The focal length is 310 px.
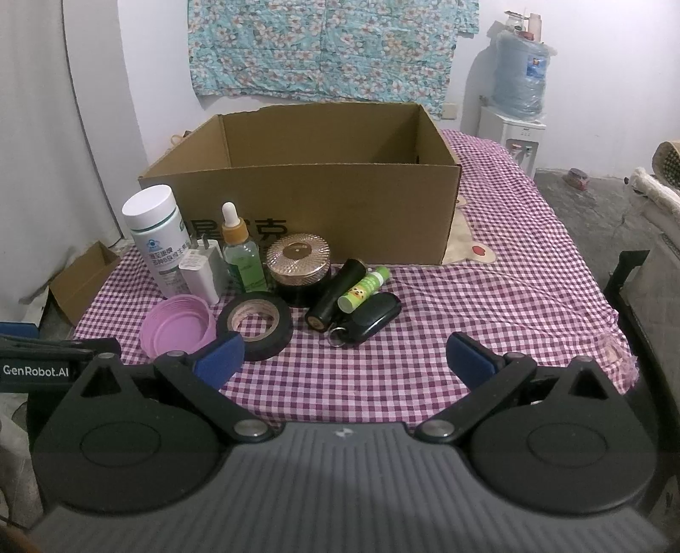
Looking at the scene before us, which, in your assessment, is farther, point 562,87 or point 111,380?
point 562,87

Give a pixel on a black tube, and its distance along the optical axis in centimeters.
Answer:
(336, 294), 29.1 centimeters

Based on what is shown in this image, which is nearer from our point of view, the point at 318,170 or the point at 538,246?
the point at 318,170

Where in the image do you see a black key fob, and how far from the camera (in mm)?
[374,317], 278 mm

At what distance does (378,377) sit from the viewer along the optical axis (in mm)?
249

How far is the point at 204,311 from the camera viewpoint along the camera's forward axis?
0.926 feet

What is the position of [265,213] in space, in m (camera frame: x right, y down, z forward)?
(-0.084, -0.053, 0.310)

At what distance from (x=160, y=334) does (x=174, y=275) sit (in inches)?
2.53

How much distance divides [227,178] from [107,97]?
1.082 meters

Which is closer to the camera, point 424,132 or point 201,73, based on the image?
point 424,132

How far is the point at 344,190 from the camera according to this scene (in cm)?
28.7

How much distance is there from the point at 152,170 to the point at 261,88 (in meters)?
1.394

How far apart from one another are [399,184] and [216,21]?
1590 millimetres

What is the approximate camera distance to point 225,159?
490 mm

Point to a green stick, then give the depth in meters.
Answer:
[364, 289], 0.293 meters

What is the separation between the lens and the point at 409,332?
0.281 m

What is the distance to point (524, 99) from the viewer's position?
1198mm

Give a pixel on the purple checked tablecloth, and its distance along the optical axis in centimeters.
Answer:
(489, 306), 29.9 centimeters

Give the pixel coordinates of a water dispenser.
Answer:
(517, 106)

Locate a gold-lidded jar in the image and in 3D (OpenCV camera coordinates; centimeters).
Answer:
(300, 266), at (-4.4, 0.1, 28.4)

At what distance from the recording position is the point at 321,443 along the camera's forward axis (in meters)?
0.052

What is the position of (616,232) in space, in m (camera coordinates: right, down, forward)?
(1.446, -0.176, 1.222)

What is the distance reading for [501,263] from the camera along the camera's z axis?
0.345 metres
